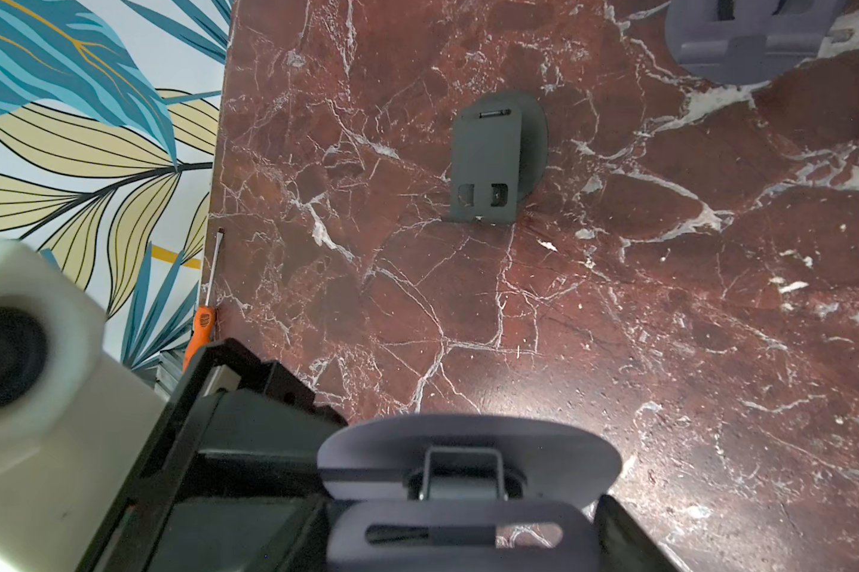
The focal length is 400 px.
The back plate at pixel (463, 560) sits 0.012 m from the gripper's fingertips.
